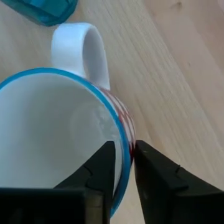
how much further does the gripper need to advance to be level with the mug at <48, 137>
37 millimeters.
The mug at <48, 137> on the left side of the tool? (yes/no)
Yes.
